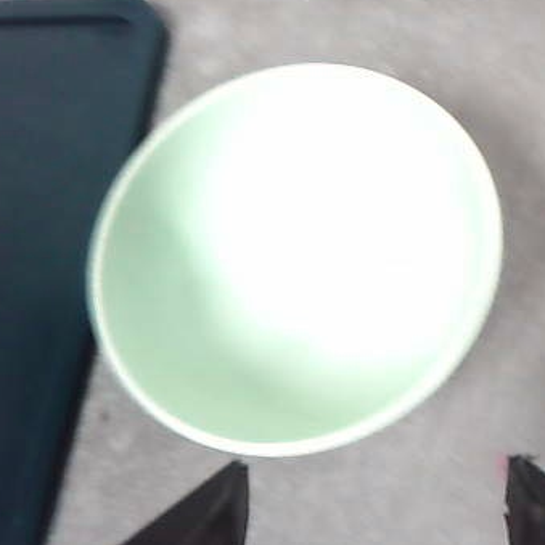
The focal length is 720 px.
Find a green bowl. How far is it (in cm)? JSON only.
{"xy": [298, 241], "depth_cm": 30.2}
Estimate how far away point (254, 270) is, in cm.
30.1
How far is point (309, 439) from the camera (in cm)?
21.8
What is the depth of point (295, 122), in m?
0.279
